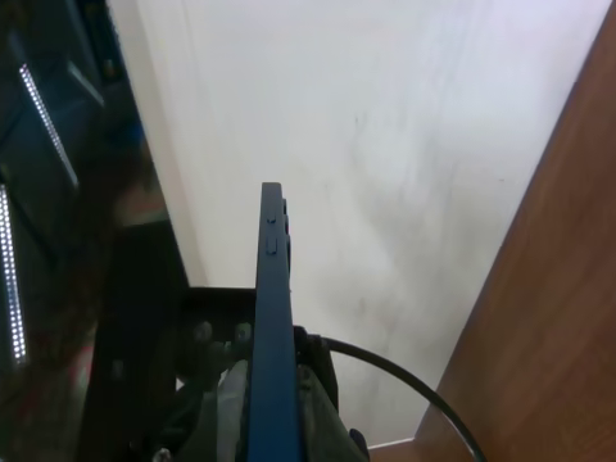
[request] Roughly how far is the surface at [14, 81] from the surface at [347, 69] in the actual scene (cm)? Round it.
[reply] 186cm.
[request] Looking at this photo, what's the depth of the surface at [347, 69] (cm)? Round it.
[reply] 34cm.
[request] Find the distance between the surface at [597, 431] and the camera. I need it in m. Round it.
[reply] 0.42m.
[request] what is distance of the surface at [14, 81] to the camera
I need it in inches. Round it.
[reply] 64in.
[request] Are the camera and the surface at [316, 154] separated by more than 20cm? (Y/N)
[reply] Y.
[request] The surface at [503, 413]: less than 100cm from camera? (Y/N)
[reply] Y.
